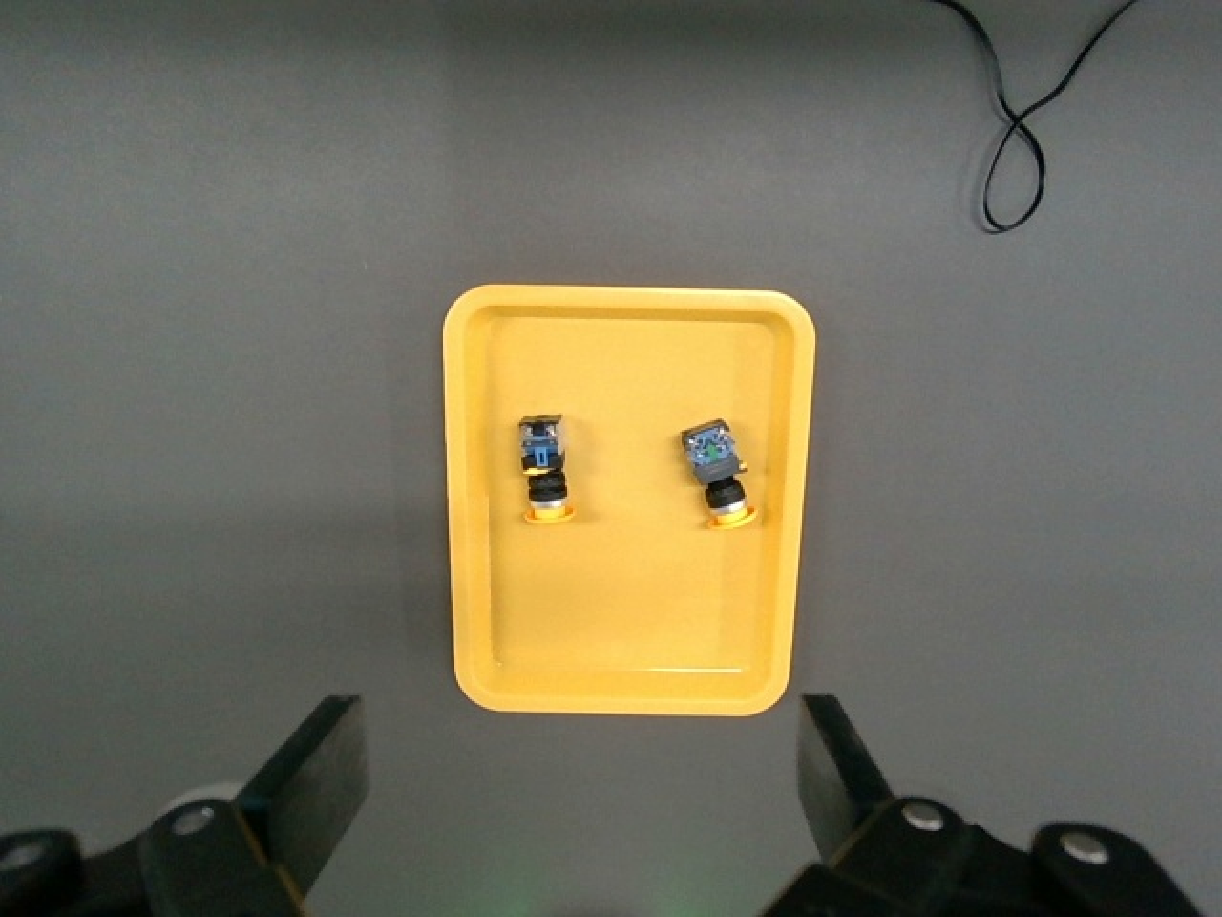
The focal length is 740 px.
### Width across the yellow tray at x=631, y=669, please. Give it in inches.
10.4 inches

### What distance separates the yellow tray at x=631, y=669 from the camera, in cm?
61.1 centimeters

